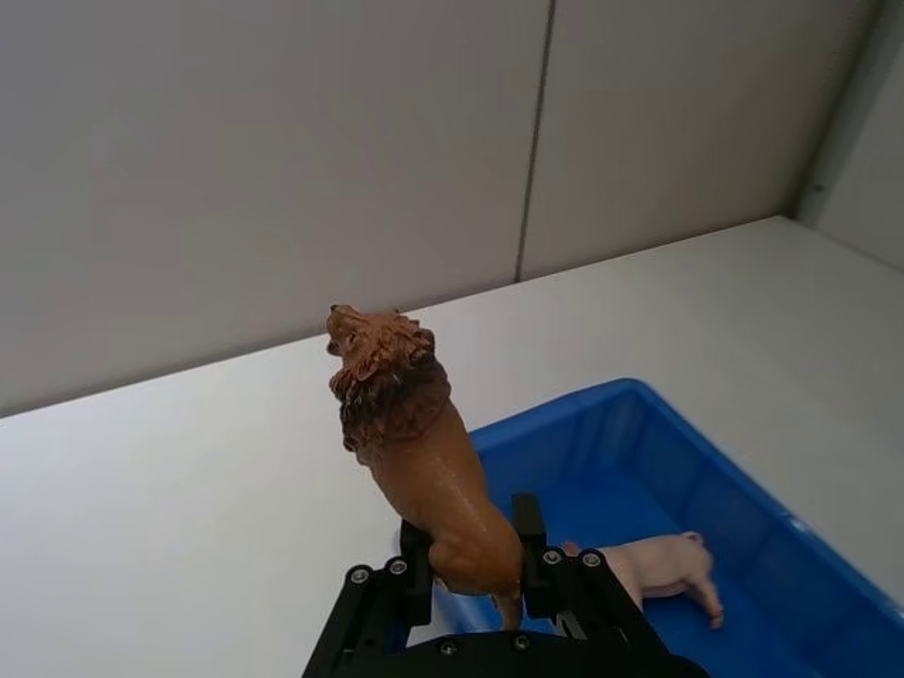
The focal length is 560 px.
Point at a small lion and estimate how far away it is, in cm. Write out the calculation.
Pixel: (403, 427)
Edges: (378, 486), (472, 447)
Size in pixels = √((472 − 378)² + (486 − 447)²) = 102 px
Physical size ≈ 2.9 cm
Distance = focal length × physical size ÷ size in pixels = 560 × 2.9 ÷ 102 = 15.9 cm
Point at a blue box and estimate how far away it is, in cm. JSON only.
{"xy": [619, 472], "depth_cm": 37.8}
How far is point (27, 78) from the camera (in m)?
0.304
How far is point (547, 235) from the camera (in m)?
0.569
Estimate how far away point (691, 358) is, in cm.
49.9
